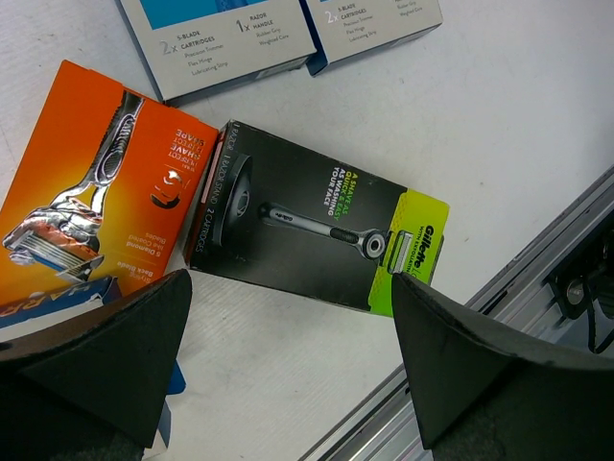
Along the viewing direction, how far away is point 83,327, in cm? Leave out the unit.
8.8

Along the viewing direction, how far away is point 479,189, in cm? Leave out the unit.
37.5

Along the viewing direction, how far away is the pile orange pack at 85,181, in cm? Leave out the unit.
23.2

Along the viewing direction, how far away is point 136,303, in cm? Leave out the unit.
10.5

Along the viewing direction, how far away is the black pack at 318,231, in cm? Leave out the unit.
25.8

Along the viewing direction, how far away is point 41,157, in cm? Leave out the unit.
22.3

